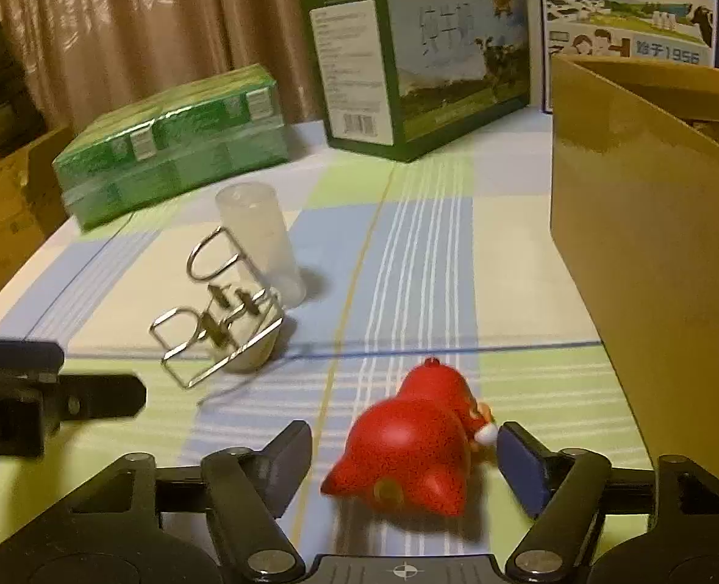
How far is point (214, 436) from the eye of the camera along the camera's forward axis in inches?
8.45

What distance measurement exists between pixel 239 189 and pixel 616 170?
211mm

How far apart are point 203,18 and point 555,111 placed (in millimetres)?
1436

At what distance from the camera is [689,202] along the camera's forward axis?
112 millimetres

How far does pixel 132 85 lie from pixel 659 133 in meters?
1.725

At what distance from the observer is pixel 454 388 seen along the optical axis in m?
0.148

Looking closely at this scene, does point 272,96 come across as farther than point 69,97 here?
No

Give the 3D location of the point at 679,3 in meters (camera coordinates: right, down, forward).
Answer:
(0.328, -0.322, 0.325)

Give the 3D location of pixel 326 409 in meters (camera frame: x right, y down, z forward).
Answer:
(-0.017, 0.057, 0.218)

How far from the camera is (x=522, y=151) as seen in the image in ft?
1.438

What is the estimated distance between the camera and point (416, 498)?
114 mm

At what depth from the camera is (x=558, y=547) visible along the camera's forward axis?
56 mm

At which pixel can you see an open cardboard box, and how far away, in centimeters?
(710, 278), 10.5 centimeters

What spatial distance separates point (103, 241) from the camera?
0.437 meters

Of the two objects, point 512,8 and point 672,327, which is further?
point 512,8

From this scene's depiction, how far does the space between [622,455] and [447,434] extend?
102mm

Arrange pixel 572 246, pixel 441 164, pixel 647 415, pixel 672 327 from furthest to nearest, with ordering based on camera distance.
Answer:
pixel 441 164 > pixel 572 246 > pixel 647 415 > pixel 672 327

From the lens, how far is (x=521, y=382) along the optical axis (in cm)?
20.8
